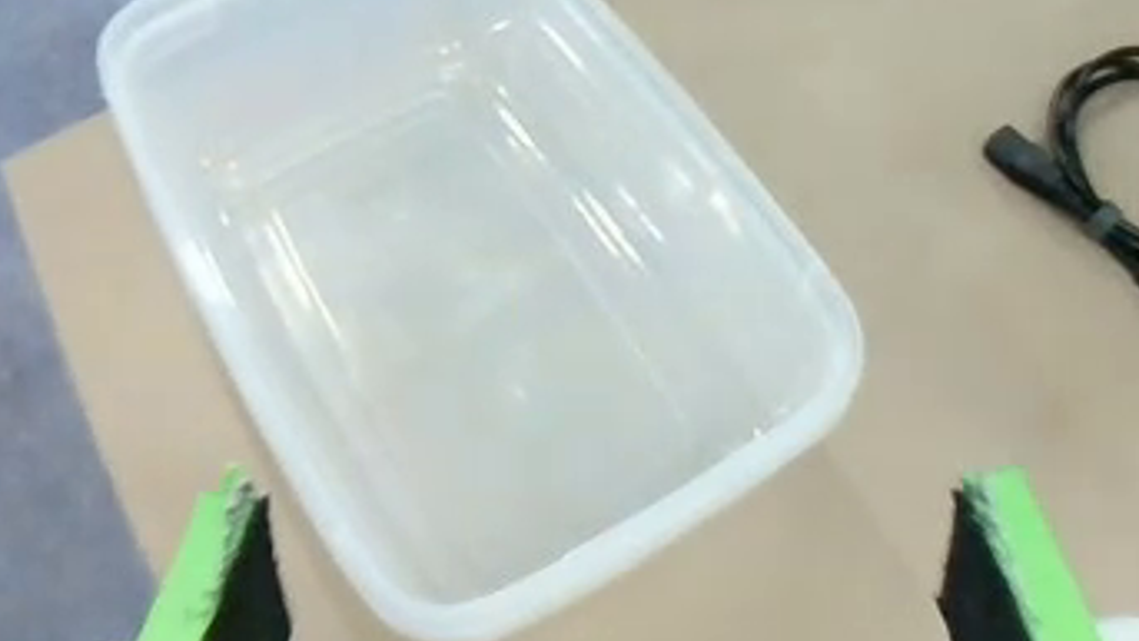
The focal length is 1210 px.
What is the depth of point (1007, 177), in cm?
62.6
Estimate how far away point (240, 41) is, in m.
0.562
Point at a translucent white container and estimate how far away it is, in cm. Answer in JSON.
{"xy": [526, 330], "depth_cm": 56.2}
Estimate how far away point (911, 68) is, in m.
0.667
